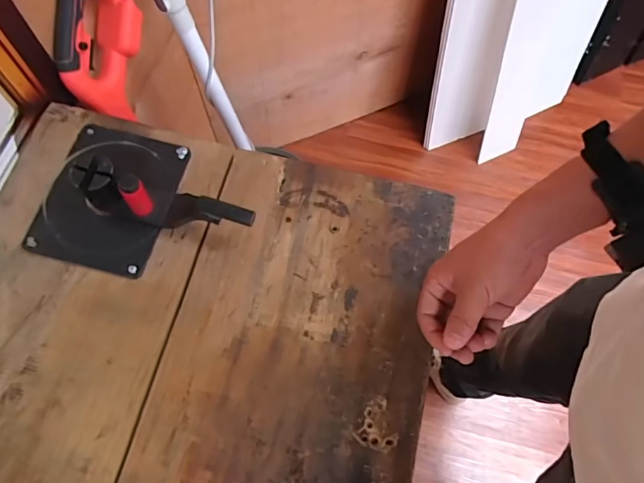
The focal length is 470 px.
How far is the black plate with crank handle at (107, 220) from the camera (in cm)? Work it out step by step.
Edges: (58, 177), (251, 225)
Real size: about 25.5 cm
Size in pixels = sqrt((251 - 58)^2 + (225 - 177)^2) = 199 px
Depth = focal length * real size / size in pixels = 470 * 25.5 / 199 = 60.2 cm
